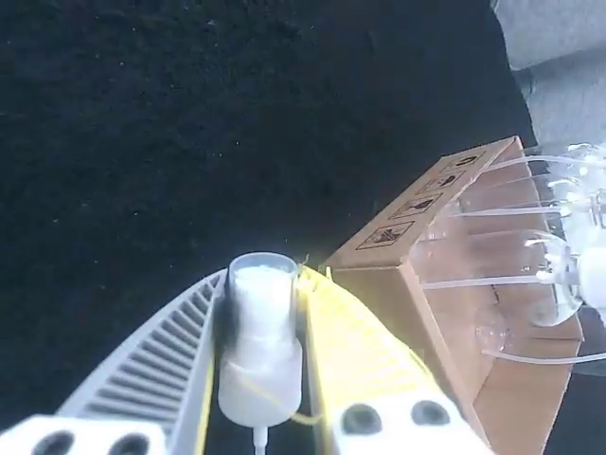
Point [87, 22] is how far from point [443, 16], in metres? Just the number. 0.261
Point [465, 56] is how far from point [192, 316], in metres? Just the number. 0.317
Point [491, 89] is how far from point [384, 419], in metres? Just the number. 0.349
Need the farther of point [192, 316] and point [443, 16] from the camera. point [443, 16]
Please report the distance between the lens and point [561, 282]. Answer in metres. Just the number. 0.167
i need the depth for point [491, 89]
Answer in metres. Just the number. 0.357
Is point [465, 56] more remote from the camera than point [384, 419]? yes
Please report the distance between the lens and point [87, 22]. Answer in metres. Just the number. 0.159
